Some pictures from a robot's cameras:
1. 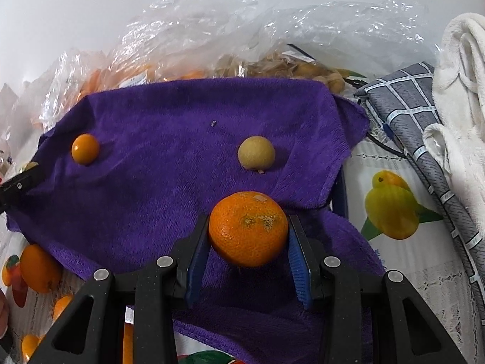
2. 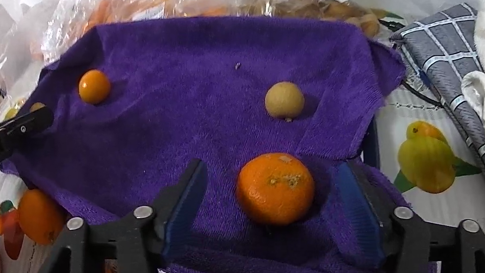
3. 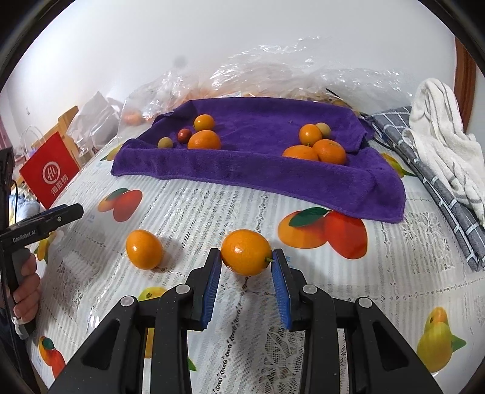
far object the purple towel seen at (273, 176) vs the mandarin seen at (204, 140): The mandarin
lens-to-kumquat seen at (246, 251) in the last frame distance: 11.0 cm
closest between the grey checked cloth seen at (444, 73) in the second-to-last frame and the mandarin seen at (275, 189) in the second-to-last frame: The mandarin
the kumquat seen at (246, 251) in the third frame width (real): 3.3 cm
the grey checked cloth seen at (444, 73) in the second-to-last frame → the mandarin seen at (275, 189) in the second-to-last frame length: 16.1 cm
